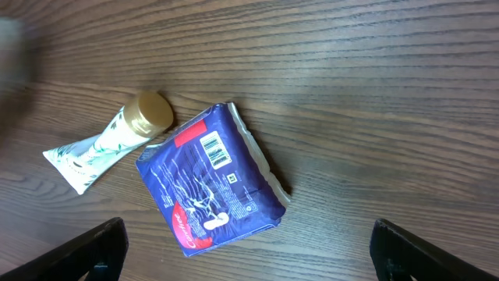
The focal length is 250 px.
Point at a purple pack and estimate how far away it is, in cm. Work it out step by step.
Location: (221, 197)
Endpoints: (179, 128), (244, 237)
Size in pixels = √((244 − 179)² + (237 − 128)²) = 127 px
Actual size ≈ 12.5 cm
Depth = focal length × actual size ÷ size in pixels = 250 × 12.5 ÷ 127 = 24.6 cm
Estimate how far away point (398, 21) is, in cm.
21.6
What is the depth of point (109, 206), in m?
0.378
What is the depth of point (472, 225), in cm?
23.3
